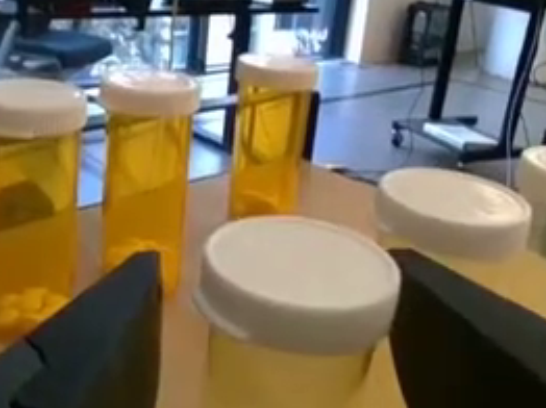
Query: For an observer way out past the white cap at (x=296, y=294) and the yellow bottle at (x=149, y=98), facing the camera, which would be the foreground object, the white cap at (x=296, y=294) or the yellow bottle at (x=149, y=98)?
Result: the yellow bottle
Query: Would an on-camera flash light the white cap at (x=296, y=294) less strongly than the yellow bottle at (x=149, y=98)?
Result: no
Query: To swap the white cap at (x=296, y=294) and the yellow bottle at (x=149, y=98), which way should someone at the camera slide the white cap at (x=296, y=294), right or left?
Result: left
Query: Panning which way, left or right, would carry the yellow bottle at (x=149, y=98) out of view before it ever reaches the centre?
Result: right
